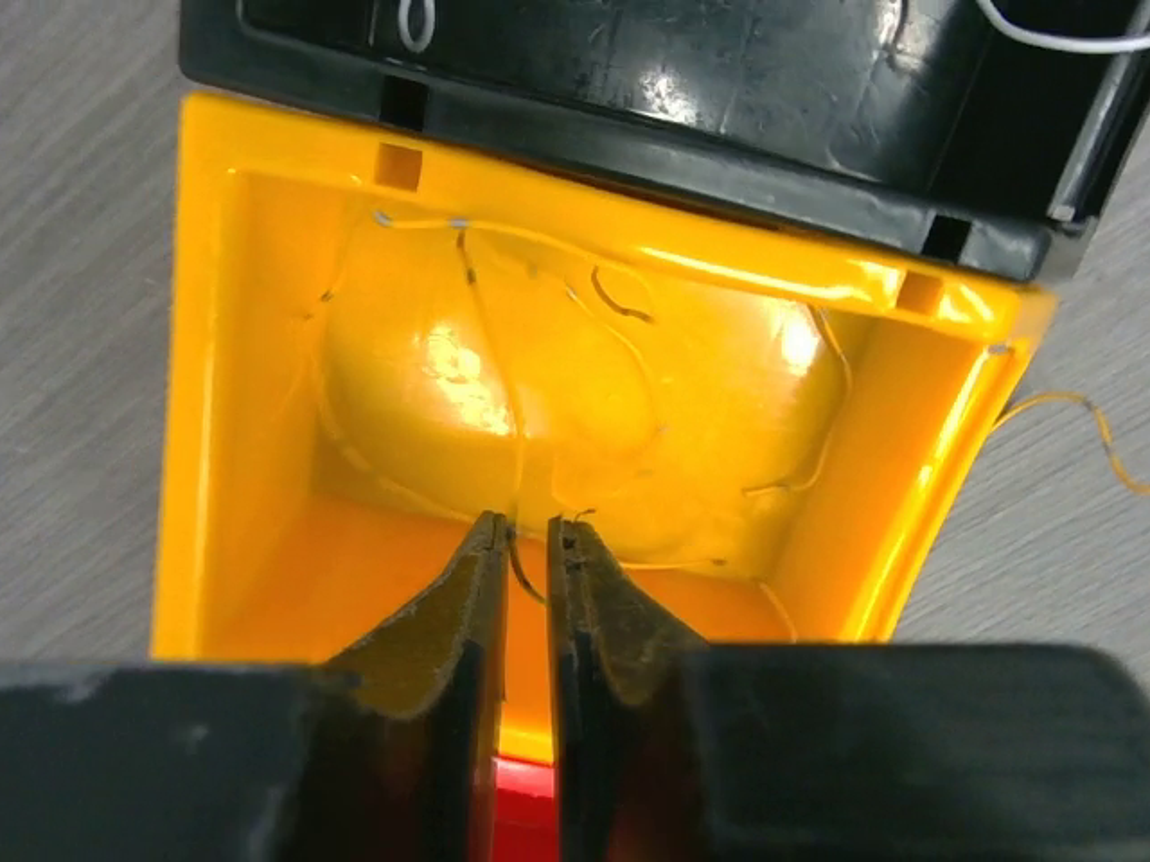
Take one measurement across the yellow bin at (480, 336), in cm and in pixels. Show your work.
True span ≈ 17.3 cm
Opposite edges: (171, 375), (991, 422)
Span in pixels = √((991 - 171)² + (422 - 375)²) = 821 px
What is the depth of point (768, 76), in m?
0.18
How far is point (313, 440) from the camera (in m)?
0.21
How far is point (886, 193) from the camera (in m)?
0.12
